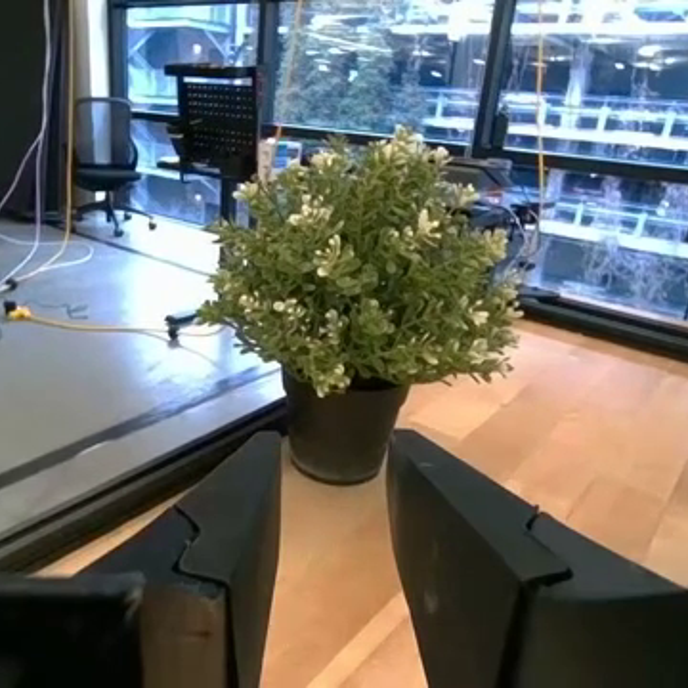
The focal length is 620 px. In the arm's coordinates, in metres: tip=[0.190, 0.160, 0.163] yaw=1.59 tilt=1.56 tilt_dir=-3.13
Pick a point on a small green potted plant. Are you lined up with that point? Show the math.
Small green potted plant: pixel (362, 295)
Where the gripper would land if it went straight down: below the picture
Offset right in the picture ≈ 0.034 m
Offset up in the picture ≈ 0.216 m
Picture right, in the arm's axes = (cos(yaw), sin(yaw)) = (cos(1.59), sin(1.59)) = (-0.019, 1.000)
Picture up, in the arm's axes = (-sin(yaw), cos(yaw)) = (-1.000, -0.019)
Move = offset right * picture right + offset up * picture up = 0.034 * (-0.019, 1.000) + 0.216 * (-1.000, -0.019) = (-0.217, 0.030) m
Goal = tip + move = (0.190, 0.160) + (-0.217, 0.030) = (-0.027, 0.190) m
Distance to move = sqrt((-0.217)^2 + 0.030^2) = 0.219 m
Lined up (within 0.02 m)? 0.219 >= 0.02, so no
